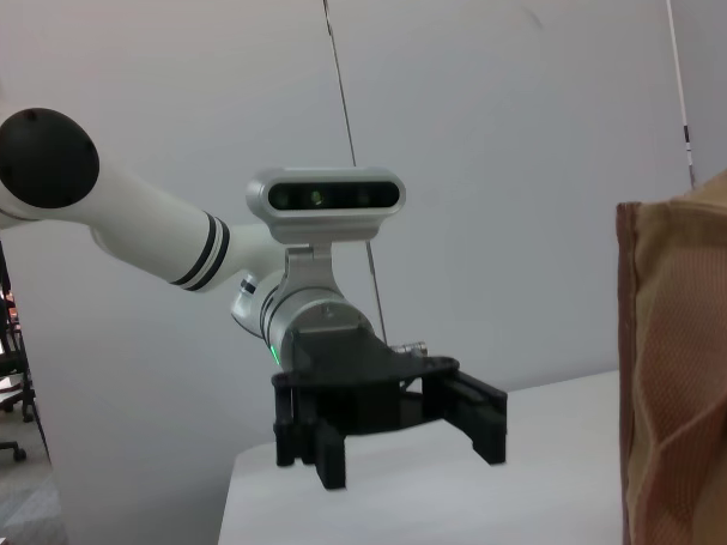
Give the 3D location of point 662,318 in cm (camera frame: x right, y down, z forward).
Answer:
(9.1, 1.4, 22.0)

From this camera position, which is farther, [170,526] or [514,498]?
[170,526]

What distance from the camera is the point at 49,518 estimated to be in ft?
8.538

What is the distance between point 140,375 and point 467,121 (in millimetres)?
476

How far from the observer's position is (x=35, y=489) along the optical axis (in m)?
2.956

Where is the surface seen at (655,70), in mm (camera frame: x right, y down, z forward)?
(350, -243, 872)

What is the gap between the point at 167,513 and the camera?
2.755 feet

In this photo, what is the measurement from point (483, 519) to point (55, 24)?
66.2 centimetres

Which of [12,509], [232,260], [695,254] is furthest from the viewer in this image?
[12,509]

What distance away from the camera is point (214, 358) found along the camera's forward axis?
32.85 inches

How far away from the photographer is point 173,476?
2.749ft

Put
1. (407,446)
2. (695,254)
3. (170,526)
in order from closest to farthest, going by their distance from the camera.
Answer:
(695,254) < (407,446) < (170,526)

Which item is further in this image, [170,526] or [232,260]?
[170,526]

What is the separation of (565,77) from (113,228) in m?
0.589

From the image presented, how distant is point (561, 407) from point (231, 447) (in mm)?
374

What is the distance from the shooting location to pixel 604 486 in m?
0.561

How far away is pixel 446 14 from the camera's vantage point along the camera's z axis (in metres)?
0.841

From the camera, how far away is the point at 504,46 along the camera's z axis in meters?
0.852

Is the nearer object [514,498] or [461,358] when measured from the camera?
[514,498]

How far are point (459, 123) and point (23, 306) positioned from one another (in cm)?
53.0

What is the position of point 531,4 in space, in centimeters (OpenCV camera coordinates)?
(19.6, -31.3, 85.1)

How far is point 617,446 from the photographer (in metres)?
0.642

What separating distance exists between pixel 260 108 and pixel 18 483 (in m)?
2.813
